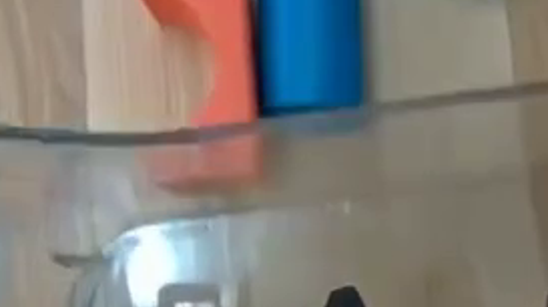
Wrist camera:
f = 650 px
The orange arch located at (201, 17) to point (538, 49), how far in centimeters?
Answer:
The 3D distance between the orange arch located at (201, 17) and point (538, 49) comes to 10.6 centimetres.
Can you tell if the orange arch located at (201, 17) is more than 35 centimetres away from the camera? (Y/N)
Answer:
N
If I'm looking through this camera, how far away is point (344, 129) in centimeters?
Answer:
The depth of point (344, 129) is 19.8 centimetres.
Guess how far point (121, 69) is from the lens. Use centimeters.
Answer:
From the lens, point (121, 69) is about 20.6 centimetres away.
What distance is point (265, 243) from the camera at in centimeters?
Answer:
The photo places point (265, 243) at a depth of 19.7 centimetres.
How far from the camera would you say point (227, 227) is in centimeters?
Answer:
From the lens, point (227, 227) is about 19.8 centimetres away.
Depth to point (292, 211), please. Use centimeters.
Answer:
The estimated depth of point (292, 211) from the camera is 19.8 centimetres.
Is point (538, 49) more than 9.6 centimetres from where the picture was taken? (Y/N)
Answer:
Y
